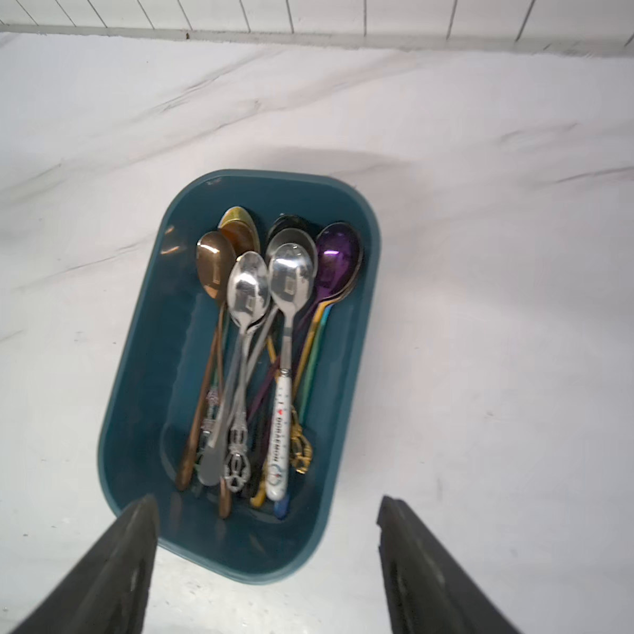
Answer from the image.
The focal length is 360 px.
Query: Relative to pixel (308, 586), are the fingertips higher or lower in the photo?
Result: Higher.
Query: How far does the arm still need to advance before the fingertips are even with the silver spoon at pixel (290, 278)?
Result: Roughly 19.4 cm.
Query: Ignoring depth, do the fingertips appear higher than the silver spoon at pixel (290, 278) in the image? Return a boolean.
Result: False.
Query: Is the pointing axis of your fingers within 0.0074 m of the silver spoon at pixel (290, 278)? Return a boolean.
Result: False
